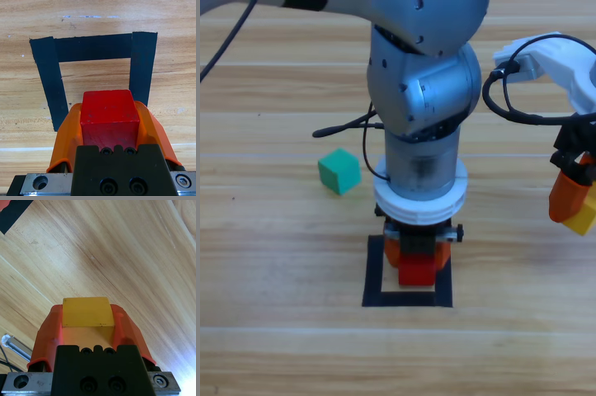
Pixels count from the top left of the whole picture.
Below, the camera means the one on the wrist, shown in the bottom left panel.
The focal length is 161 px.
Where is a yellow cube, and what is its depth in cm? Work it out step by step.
Pixel: (87, 312)
Edges: (62, 312), (111, 311)
Size in the image = sqrt((111 - 62)^2 + (312 - 311)^2) = 49 px
True size ≈ 4.0 cm
Depth = focal length * true size / size in the image = 161 * 4.0 / 49 = 13.1 cm
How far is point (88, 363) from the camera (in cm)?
7.3
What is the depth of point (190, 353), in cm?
31.5
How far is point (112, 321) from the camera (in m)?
0.12
